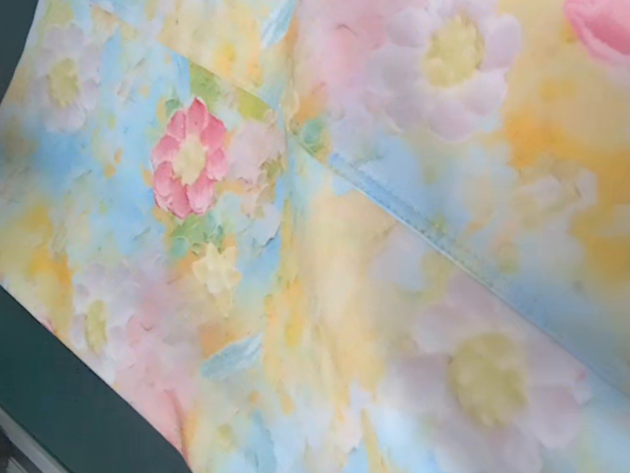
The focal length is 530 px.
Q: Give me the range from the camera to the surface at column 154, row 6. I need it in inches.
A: Approx. 9.9 inches
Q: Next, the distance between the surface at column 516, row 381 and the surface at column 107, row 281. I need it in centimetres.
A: Approx. 19.6 centimetres
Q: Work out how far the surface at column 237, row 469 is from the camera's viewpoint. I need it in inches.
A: Approx. 8.7 inches
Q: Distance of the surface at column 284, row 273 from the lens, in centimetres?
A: Approx. 20.4 centimetres
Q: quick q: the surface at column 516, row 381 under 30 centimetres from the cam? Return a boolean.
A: True
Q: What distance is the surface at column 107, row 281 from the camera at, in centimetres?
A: Approx. 27.2 centimetres
